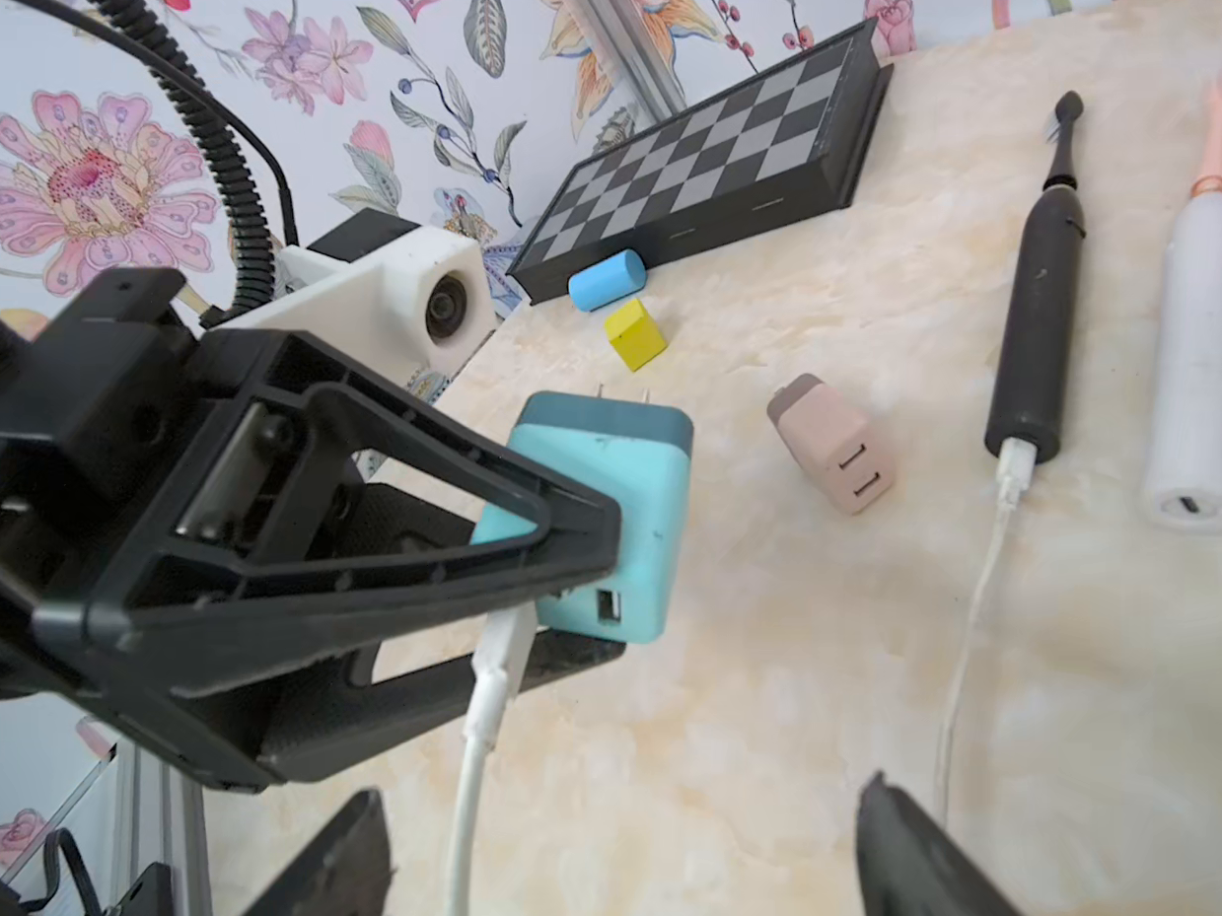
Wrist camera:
Looking at this picture, how long is the pink charger?
a) 349 mm
b) 58 mm
c) 192 mm
d) 106 mm
Answer: b)
Which object, the teal charger plug or the black electric toothbrush at x=1033, y=369, has more distance to the camera?
a) the teal charger plug
b) the black electric toothbrush
Answer: b)
Checking: how far is the teal charger plug at x=618, y=447 from the black electric toothbrush at x=1033, y=369?
a) 114 mm
b) 194 mm
Answer: b)
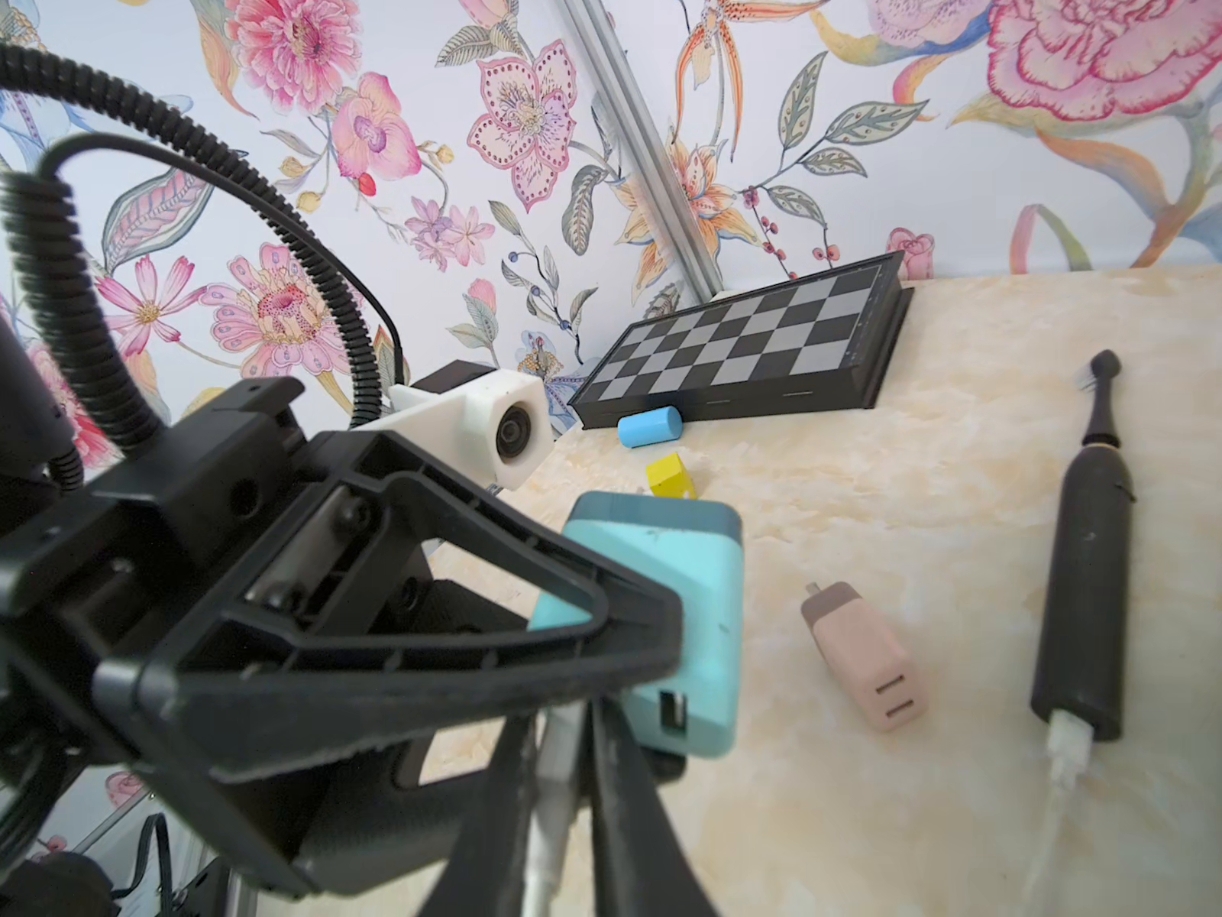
Which object, the pink charger at x=863, y=651 or the teal charger at x=680, y=539, has more distance to the camera?
a) the teal charger
b) the pink charger
Answer: b)
Checking: how far is the pink charger at x=863, y=651 from the teal charger at x=680, y=539?
a) 165 mm
b) 105 mm
c) 260 mm
Answer: a)
